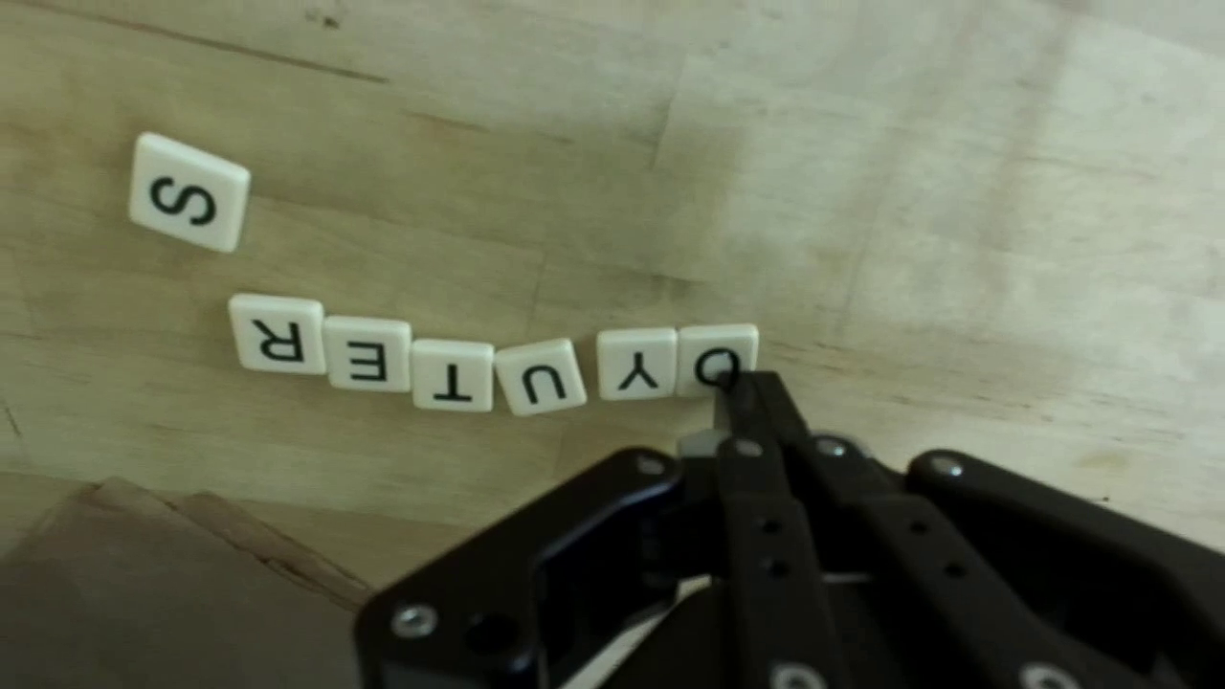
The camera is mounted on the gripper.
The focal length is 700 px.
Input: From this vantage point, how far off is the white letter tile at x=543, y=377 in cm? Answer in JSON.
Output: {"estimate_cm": 16.6}
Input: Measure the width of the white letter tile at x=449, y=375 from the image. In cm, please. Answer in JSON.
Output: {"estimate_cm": 1.8}
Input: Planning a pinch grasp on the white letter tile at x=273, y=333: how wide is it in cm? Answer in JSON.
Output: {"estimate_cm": 1.8}
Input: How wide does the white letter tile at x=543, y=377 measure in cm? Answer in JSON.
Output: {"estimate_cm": 1.9}
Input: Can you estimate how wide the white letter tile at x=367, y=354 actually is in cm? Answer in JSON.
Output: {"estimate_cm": 1.8}
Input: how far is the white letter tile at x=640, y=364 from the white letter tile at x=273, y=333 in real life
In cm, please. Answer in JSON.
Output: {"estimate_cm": 8.2}
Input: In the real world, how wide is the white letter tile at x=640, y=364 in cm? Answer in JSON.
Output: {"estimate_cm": 1.8}
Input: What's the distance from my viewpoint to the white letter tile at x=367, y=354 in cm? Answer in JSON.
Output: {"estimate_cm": 15.9}
